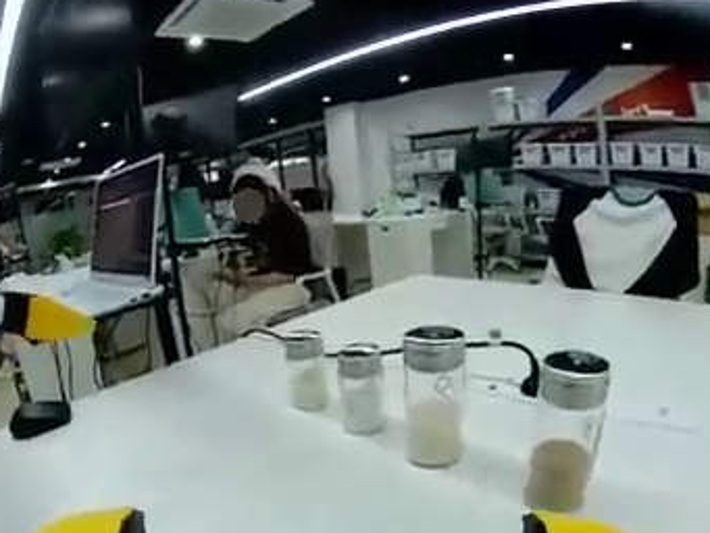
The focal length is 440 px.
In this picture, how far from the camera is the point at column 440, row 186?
About 589.9 cm from the camera.
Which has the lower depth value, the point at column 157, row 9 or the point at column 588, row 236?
The point at column 588, row 236 is nearer the lens.
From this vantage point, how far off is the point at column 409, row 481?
35.2 cm from the camera.
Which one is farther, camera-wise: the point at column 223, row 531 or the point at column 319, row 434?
That would be the point at column 319, row 434.
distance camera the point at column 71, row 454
It's 40.3 cm away.
